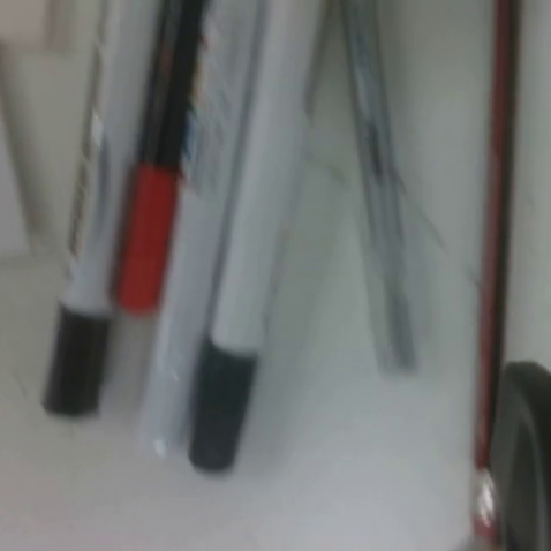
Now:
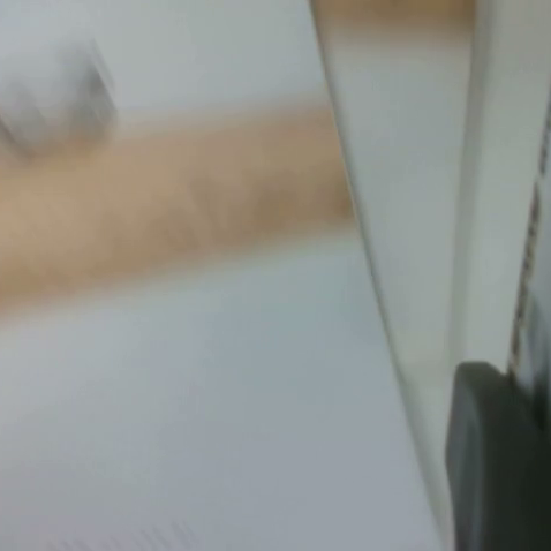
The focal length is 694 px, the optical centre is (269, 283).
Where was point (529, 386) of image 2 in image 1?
on the gripper
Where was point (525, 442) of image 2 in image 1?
on the gripper
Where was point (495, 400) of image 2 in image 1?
on the gripper
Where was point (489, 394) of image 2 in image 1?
on the gripper
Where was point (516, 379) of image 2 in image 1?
on the gripper
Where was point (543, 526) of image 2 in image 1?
on the gripper
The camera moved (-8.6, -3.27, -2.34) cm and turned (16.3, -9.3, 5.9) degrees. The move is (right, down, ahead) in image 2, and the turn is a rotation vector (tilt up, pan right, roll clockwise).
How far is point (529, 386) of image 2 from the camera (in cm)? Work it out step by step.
In image 1: it moves with the camera, so can't triangulate
Depth by eye: about 10.2 cm
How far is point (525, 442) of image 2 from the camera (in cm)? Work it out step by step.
In image 1: it moves with the camera, so can't triangulate
Depth by eye: about 8.5 cm
